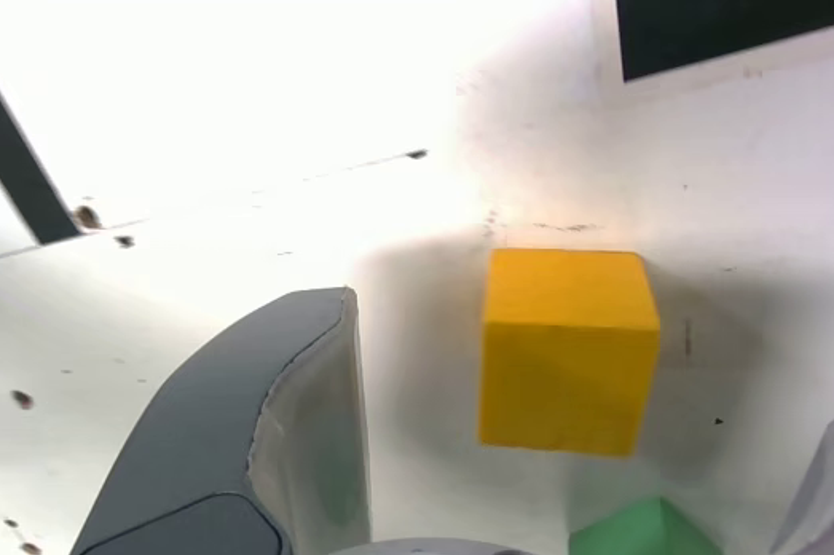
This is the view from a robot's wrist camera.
How wide should I open the fingers to get around the yellow cube at (568, 351)?
3.9 centimetres
Find the depth of the green cube at (649, 543).
20.9 centimetres
distance camera the yellow cube at (568, 351)
14.3 centimetres
